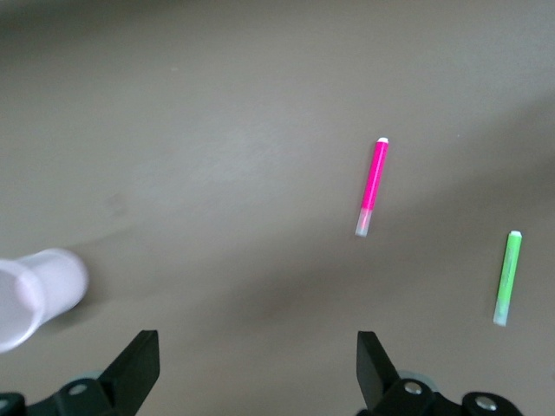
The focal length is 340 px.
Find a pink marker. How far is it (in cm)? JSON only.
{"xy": [380, 152], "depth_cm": 44.0}
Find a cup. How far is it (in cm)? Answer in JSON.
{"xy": [43, 283], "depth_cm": 34.5}
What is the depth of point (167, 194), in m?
0.43
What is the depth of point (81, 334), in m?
0.43
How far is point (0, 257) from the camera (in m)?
0.42
